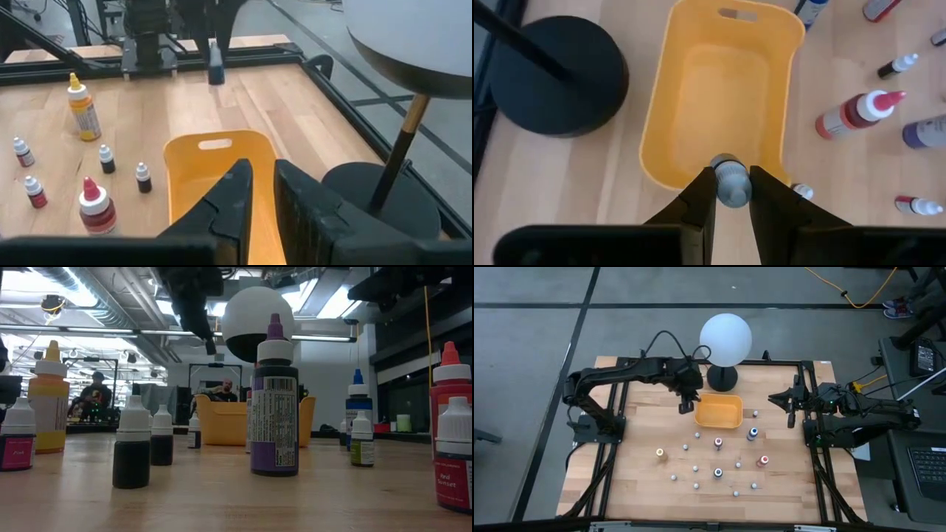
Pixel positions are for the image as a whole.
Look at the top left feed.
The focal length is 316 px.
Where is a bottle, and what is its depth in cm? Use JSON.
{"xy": [215, 69], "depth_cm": 35.3}
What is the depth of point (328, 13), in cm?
398.1
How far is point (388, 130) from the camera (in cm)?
202.6
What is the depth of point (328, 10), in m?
4.082
